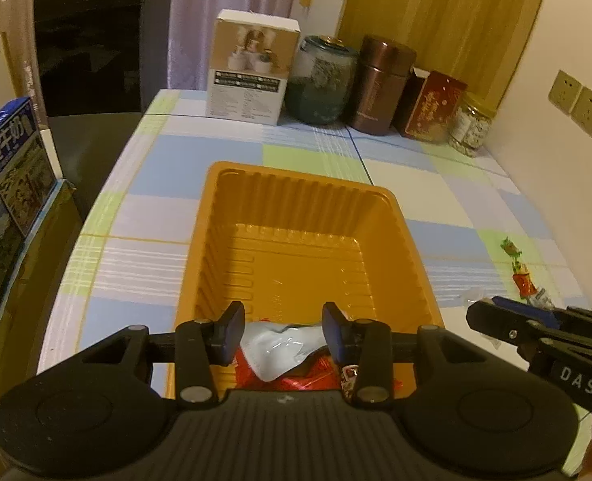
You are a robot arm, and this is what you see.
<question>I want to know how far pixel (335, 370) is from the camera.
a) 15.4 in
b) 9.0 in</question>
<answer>b</answer>
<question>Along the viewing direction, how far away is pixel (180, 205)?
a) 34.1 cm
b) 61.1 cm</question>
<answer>a</answer>
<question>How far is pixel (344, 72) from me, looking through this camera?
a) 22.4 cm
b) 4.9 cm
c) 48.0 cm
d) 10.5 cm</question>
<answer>c</answer>
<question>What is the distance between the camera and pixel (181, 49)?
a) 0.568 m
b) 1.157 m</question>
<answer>b</answer>
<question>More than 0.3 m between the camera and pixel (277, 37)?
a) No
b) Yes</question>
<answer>b</answer>
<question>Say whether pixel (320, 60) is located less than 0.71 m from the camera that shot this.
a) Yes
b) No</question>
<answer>a</answer>
